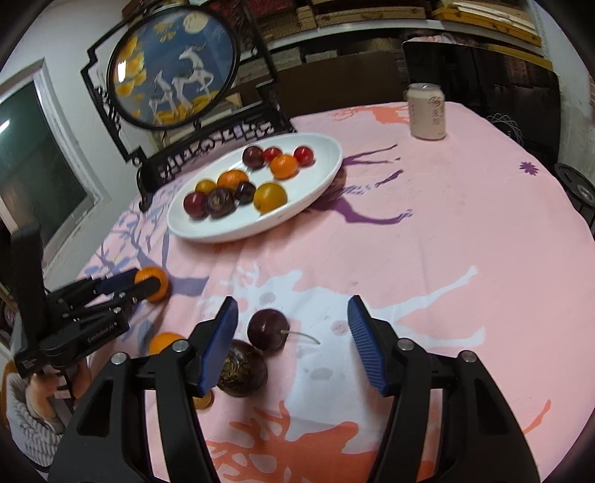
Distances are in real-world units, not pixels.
(1) Compute the norm of the vector from the point at (406,193) to the point at (154,239).
Solution: 0.362 m
(2) Compute the norm of the vector from the point at (258,334) to the point at (408,211).
Solution: 0.174 m
(3) Compute the norm of the vector from the point at (207,284) to the point at (202,185).
Solution: 0.160 m
(4) What's the distance to the point at (258,334) from the camera position?
Solution: 0.142 m
(5) How far from the camera would you say the point at (154,239) is?
Solution: 0.320 m
